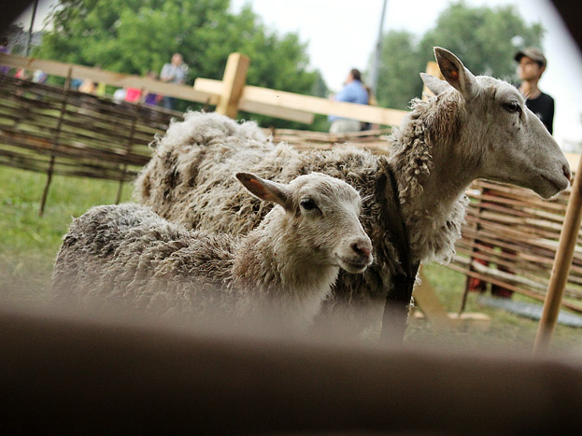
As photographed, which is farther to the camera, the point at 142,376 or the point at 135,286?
the point at 135,286

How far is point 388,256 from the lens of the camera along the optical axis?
317 centimetres

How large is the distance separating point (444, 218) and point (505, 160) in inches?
18.2

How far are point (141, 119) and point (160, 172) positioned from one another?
504 cm

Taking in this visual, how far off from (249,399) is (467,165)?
2.85 metres

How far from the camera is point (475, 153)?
121 inches

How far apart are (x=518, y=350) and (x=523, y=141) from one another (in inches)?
107

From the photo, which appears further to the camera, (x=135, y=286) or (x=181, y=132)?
(x=181, y=132)

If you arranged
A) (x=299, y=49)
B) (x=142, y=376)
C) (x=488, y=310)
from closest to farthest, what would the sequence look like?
(x=142, y=376)
(x=488, y=310)
(x=299, y=49)

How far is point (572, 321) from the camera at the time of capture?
764cm

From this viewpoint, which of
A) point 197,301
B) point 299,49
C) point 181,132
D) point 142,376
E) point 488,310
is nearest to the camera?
point 142,376

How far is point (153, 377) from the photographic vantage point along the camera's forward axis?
0.46 metres

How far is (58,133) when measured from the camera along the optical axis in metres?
9.02

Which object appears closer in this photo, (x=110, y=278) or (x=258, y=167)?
(x=110, y=278)

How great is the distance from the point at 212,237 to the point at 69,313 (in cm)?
269

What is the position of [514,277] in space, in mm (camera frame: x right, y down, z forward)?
(2869, 769, 7452)

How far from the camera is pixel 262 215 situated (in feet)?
11.1

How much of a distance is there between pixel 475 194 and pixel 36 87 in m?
6.37

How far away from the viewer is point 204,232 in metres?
3.26

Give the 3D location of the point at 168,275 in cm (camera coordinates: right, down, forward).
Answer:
(-58, 28, 285)

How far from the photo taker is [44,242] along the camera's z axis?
260 inches

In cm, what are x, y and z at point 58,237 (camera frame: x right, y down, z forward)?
(-272, 23, 704)

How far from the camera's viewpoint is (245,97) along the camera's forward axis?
6.88 meters
